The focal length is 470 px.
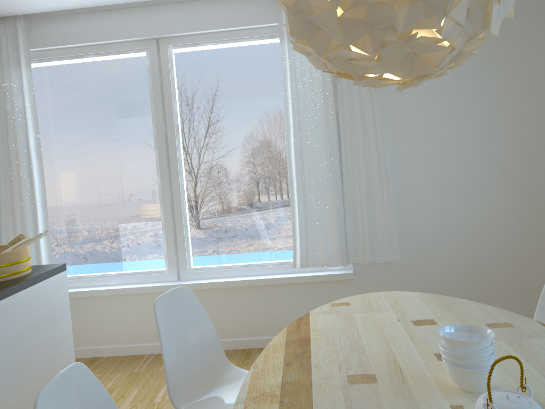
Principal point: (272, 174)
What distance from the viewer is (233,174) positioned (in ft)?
12.2

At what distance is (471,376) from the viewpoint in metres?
1.30

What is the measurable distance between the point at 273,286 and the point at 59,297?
159cm

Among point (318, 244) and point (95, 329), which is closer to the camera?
point (318, 244)

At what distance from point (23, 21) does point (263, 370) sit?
3.36 metres

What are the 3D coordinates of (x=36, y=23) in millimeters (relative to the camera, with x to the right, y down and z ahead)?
(-1848, -1186, 3689)

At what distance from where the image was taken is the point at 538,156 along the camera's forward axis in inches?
136

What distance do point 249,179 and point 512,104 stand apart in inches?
80.4

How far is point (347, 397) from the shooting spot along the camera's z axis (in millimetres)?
1356

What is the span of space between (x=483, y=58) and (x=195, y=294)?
2809 mm

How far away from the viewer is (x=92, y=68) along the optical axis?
376 centimetres

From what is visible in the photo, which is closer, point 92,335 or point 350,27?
point 350,27

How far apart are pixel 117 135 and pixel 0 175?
931 mm

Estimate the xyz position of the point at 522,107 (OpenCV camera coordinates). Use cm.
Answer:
(184, -50, 346)

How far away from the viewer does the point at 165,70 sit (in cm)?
369

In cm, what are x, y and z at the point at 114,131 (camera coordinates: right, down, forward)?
(-126, -35, 377)

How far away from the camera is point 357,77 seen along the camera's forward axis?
1.25 m

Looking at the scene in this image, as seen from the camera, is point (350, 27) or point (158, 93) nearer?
point (350, 27)

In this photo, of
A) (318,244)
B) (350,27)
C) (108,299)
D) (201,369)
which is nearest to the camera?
(350,27)

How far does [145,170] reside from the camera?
3.76 metres

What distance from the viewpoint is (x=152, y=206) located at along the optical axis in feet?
12.4

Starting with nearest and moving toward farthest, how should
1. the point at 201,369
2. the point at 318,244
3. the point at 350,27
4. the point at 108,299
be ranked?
1. the point at 350,27
2. the point at 201,369
3. the point at 318,244
4. the point at 108,299

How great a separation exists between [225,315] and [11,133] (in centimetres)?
217
